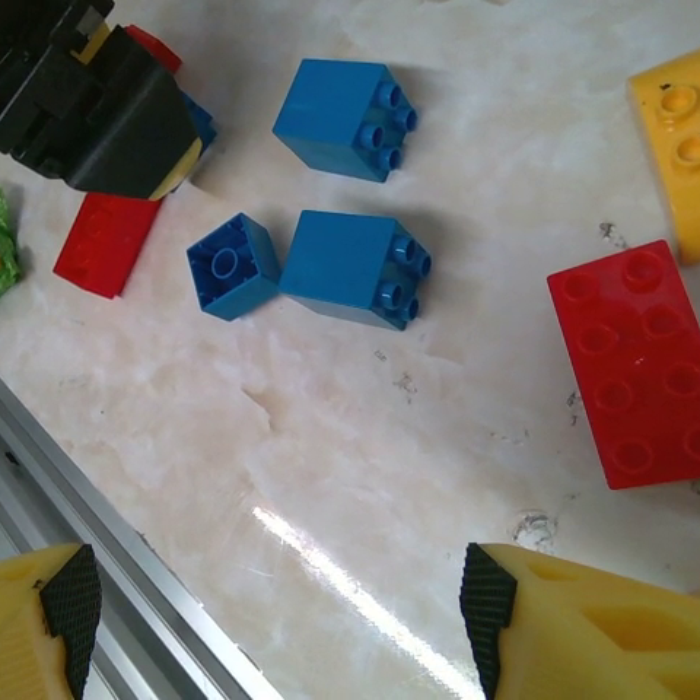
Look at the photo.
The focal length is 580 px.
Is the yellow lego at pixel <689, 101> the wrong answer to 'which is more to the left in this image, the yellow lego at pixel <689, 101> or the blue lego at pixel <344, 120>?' yes
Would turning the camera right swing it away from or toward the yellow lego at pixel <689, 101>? toward
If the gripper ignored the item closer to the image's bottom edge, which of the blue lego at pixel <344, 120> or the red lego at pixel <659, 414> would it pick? the blue lego
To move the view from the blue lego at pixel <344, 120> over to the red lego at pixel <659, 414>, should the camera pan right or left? right
